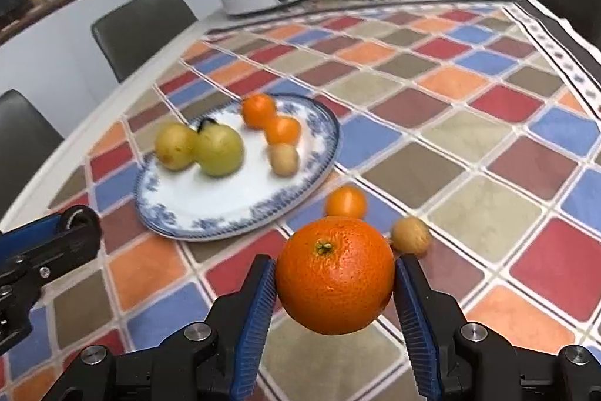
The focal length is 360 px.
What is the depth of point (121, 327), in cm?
22.1
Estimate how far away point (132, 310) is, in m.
0.23
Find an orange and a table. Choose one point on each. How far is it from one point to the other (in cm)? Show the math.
Orange: pixel (334, 275), depth ≈ 10.4 cm
Table: pixel (476, 209), depth ≈ 25.6 cm
Gap in the image plane ≈ 10.6 cm
Depth gap = 25.6 - 10.4 = 15.2 cm
Total distance = √(gap in the image plane² + depth gap²) = √(10.6² + 15.2²) = 18.5 cm
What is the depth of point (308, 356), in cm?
19.3
